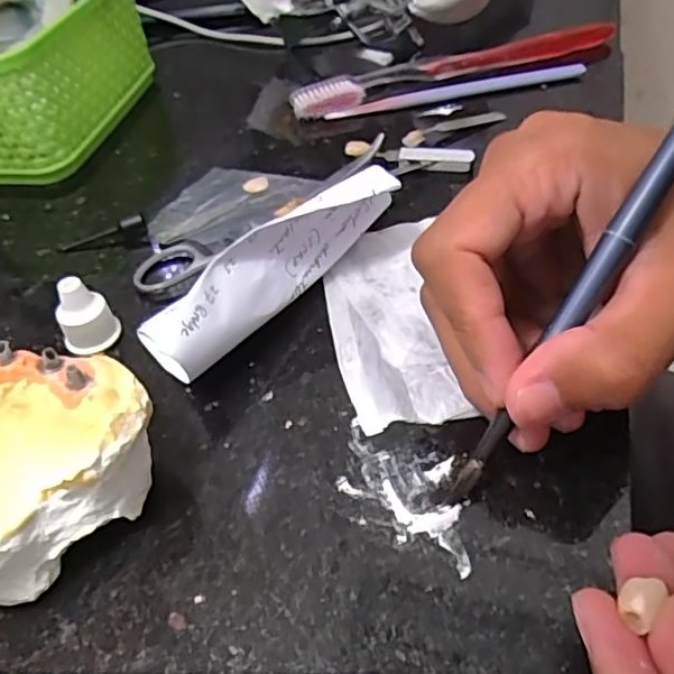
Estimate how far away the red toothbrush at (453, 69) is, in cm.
35.6
